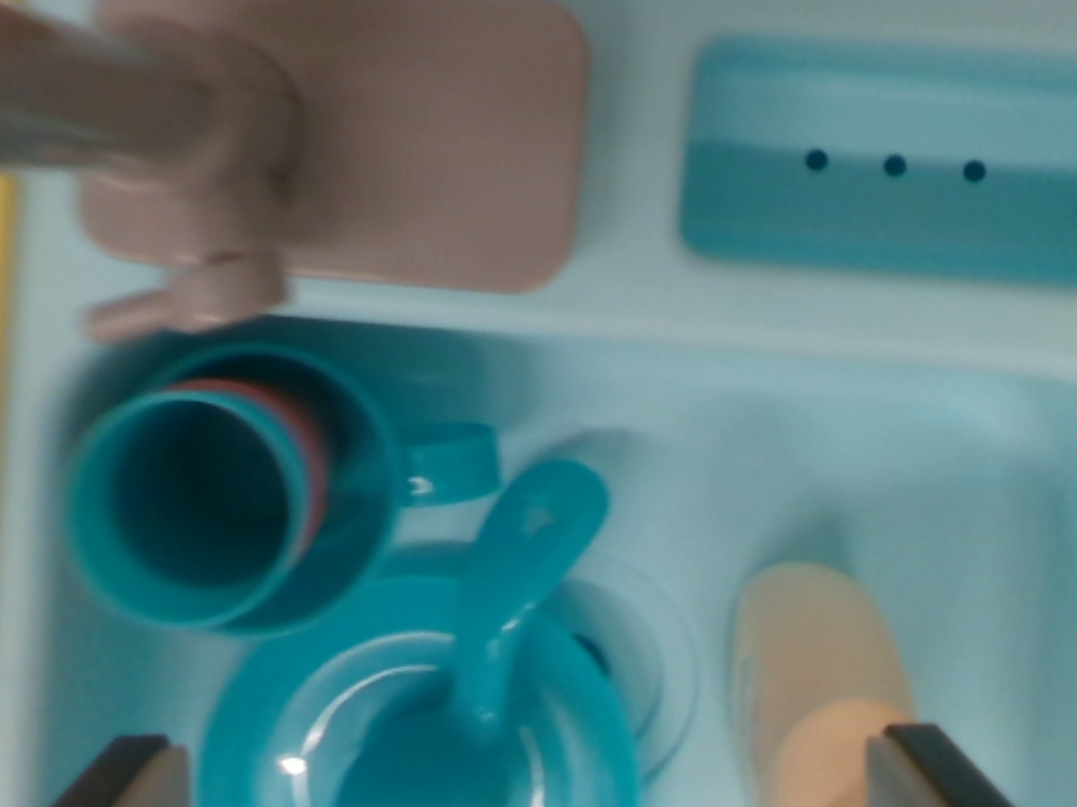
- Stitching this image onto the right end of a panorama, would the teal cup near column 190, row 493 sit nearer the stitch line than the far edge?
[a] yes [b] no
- a
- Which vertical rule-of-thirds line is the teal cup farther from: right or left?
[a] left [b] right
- b
